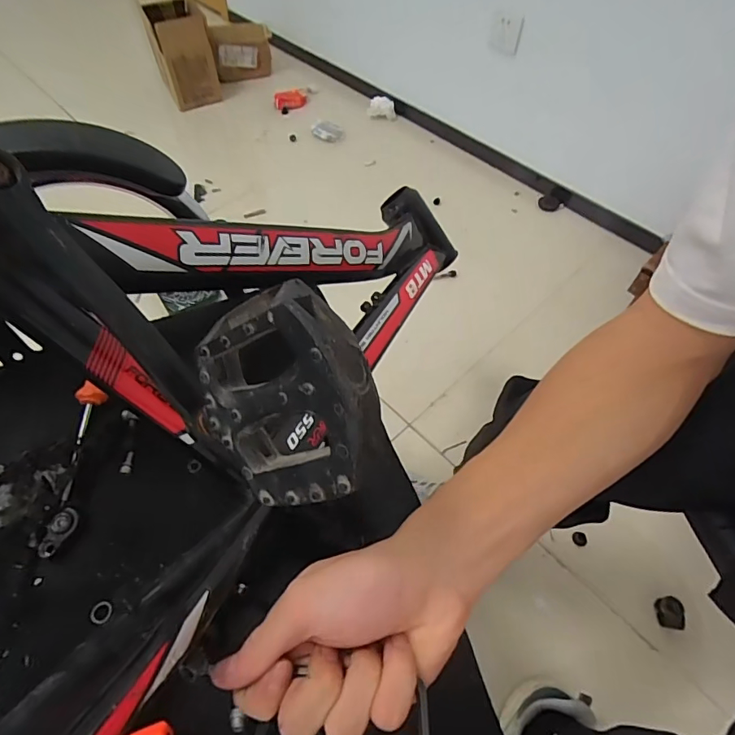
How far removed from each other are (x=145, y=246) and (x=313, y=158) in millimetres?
1172

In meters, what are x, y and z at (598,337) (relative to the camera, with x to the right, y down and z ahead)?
(0.162, -0.022, 0.332)

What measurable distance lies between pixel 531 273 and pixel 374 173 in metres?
0.55

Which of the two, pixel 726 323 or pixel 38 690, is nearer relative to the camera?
pixel 38 690

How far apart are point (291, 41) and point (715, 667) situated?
193.0 centimetres

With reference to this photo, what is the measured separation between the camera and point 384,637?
24.0 cm

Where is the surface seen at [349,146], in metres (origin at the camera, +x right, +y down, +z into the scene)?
(-0.055, -0.653, 1.364)

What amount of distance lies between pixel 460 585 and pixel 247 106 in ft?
5.13

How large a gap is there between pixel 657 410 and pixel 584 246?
1001mm

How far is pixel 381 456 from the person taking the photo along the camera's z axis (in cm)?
42.1

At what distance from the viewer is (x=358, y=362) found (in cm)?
19.2

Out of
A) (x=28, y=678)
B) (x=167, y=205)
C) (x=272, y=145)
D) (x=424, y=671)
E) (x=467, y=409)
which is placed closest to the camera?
(x=424, y=671)

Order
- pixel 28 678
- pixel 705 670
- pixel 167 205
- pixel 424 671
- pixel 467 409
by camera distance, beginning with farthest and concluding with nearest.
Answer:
1. pixel 467 409
2. pixel 705 670
3. pixel 167 205
4. pixel 28 678
5. pixel 424 671

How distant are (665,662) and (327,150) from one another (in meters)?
1.37

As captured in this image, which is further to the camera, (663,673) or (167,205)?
(663,673)

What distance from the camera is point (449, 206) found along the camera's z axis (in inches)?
50.73

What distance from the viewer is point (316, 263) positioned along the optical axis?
17.99 inches

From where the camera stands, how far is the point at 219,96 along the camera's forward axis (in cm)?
149.9

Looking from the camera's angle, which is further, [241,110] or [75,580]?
[241,110]

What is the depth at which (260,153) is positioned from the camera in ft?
4.45

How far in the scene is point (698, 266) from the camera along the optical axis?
27.7cm

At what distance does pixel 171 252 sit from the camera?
335 mm

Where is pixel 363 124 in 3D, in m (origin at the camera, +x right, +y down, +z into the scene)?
(-0.014, -0.756, 1.433)
